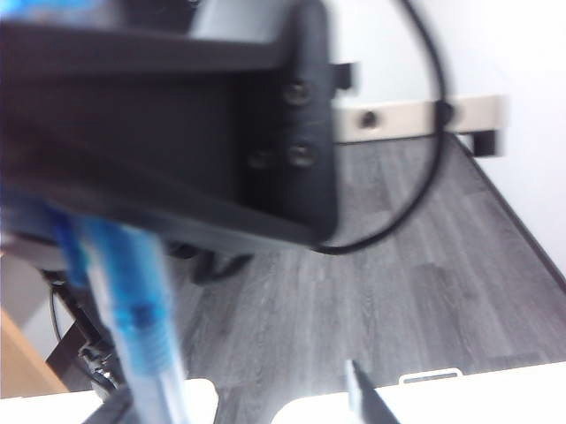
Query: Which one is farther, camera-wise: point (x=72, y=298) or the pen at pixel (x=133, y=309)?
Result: Point (x=72, y=298).
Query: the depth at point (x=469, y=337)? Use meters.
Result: 1.282 m.
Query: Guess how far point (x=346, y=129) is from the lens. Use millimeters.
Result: 105 mm.
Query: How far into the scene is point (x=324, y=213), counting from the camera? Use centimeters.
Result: 9.1 cm.
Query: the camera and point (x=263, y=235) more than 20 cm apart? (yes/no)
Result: No.
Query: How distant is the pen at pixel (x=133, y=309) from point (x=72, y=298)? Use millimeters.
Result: 413 mm.
